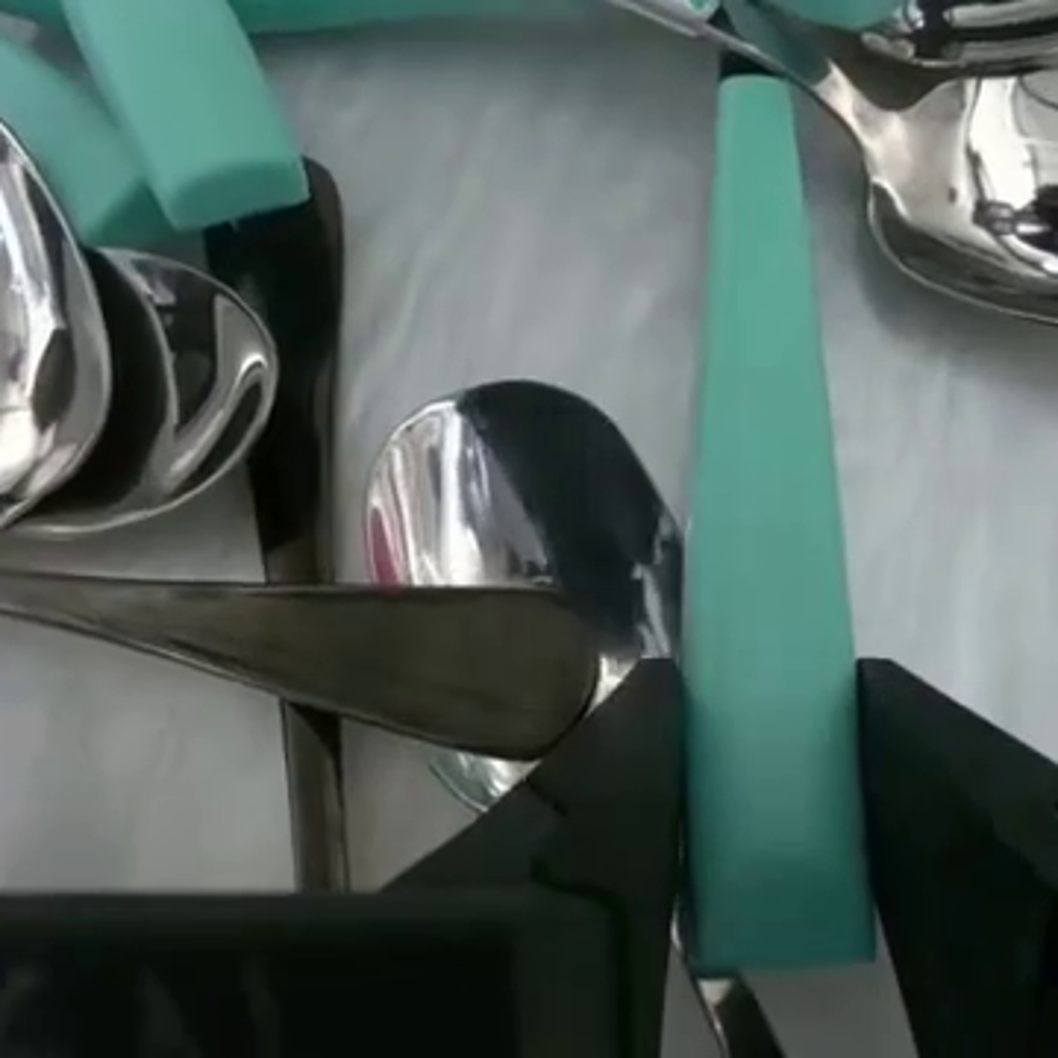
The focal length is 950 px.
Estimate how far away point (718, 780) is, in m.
0.091
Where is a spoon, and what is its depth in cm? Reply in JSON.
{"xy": [509, 501], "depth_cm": 10.4}
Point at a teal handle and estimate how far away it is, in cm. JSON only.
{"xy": [777, 856], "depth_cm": 8.7}
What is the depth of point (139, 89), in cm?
11.0
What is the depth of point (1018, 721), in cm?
10.5
